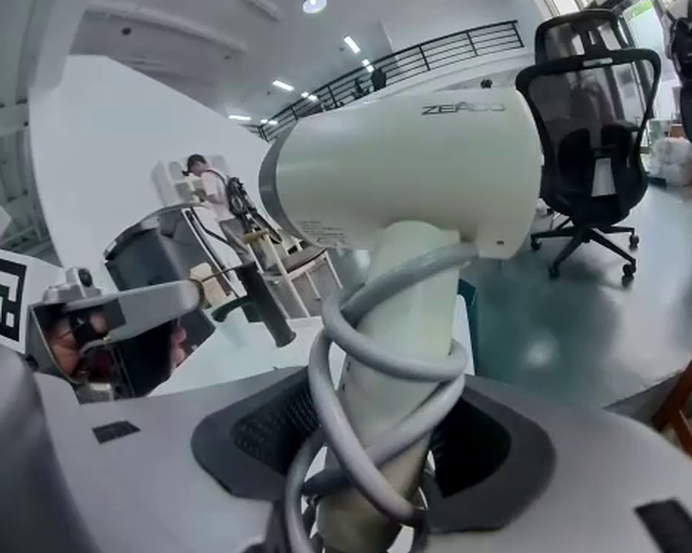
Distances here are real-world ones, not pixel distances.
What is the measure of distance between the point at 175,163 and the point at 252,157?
4.632 ft

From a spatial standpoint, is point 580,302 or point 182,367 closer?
point 182,367

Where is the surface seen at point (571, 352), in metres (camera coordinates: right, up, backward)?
(0.777, -0.296, -0.541)

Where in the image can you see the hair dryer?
(402, 173)

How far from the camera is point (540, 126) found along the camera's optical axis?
494 mm

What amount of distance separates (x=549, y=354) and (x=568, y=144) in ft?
2.571

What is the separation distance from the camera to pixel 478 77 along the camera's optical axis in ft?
11.346

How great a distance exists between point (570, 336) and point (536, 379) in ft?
0.772

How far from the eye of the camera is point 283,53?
13.876 feet

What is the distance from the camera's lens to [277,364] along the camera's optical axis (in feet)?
1.363

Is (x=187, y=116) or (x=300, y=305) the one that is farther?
(x=187, y=116)

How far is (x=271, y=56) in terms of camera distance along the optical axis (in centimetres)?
421.8

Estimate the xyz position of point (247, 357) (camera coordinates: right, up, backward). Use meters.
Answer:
(-0.220, -0.180, -0.477)

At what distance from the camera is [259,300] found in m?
0.418

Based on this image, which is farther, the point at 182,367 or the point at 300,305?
the point at 300,305

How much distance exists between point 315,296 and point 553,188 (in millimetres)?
1722

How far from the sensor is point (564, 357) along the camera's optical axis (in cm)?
55.0

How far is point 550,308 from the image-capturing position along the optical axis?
72.8 cm
